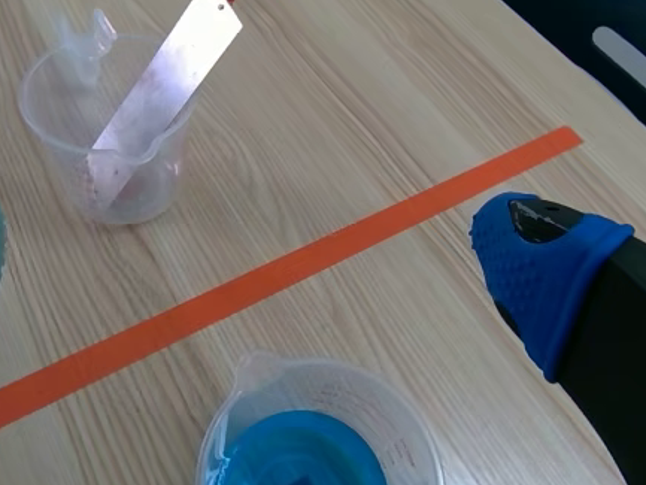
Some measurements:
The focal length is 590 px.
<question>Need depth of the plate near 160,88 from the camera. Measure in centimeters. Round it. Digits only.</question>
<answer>33</answer>
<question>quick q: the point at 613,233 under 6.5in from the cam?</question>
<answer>yes</answer>
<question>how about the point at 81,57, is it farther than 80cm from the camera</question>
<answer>no</answer>
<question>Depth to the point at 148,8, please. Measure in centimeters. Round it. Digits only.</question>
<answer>48</answer>
